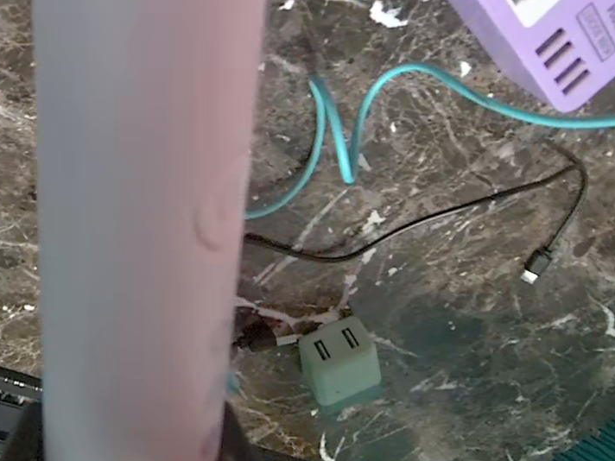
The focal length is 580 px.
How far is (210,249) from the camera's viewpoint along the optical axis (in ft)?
0.193

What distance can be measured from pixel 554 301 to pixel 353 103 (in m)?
0.273

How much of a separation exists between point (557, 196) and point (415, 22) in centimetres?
18.0

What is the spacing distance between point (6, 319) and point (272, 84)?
16.7cm

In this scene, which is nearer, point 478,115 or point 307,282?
point 478,115

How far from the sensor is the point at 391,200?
340 mm

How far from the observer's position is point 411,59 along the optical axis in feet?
0.915

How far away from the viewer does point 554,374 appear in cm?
57.7

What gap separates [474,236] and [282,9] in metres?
0.214

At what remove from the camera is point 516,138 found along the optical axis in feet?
1.156

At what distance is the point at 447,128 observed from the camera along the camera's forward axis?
32.2 centimetres

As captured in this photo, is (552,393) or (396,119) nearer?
(396,119)

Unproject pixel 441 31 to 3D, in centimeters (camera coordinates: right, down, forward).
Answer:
(5.7, -8.4, 27.5)

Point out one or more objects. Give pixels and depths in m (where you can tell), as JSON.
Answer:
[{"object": "small green adapter", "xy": [338, 360], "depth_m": 0.381}, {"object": "electric toothbrush", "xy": [147, 47]}, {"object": "thin black cable", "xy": [434, 218]}]

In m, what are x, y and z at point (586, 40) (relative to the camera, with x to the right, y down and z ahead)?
(0.108, -0.075, 0.271)

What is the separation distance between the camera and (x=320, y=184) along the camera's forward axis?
0.307m

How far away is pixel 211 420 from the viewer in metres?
0.073

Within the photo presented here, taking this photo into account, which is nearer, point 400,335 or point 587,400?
point 400,335
